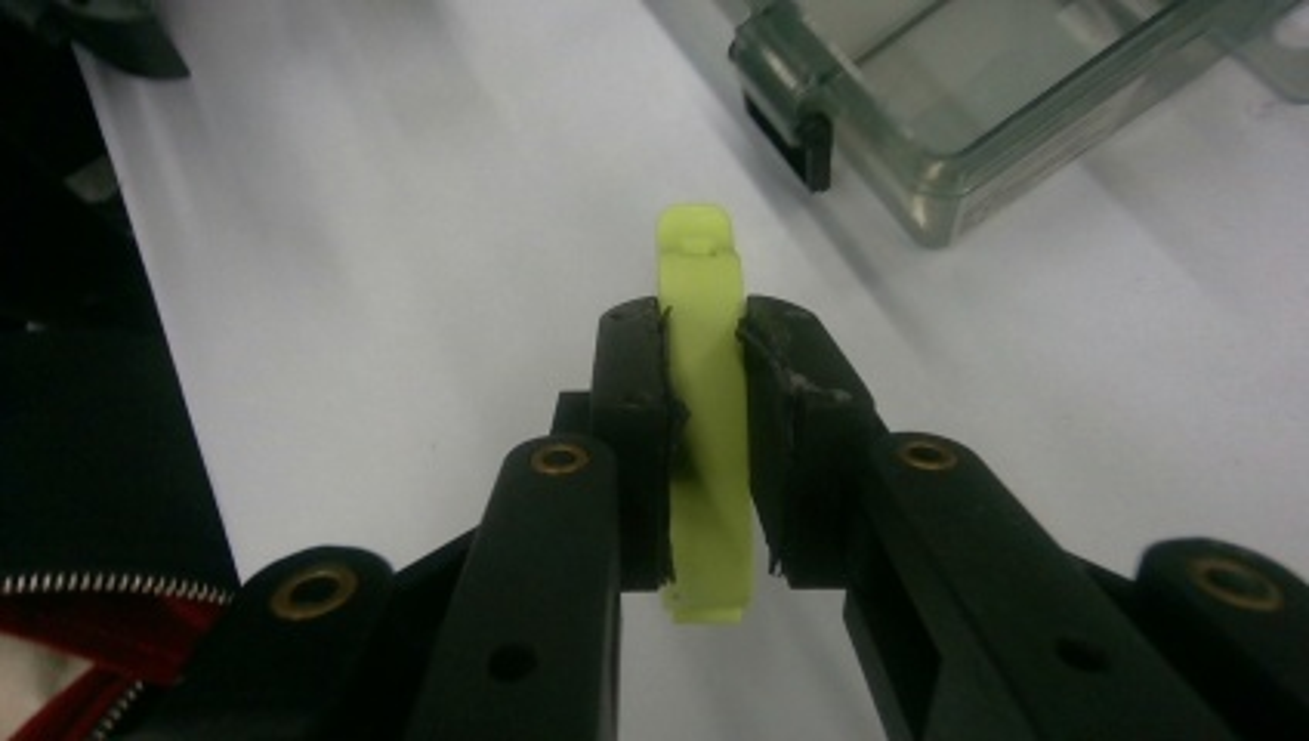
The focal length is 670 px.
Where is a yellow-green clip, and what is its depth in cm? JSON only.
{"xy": [702, 310], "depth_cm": 9.3}
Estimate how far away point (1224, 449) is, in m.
0.114
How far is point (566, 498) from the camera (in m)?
0.066
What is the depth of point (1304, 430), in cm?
11.1
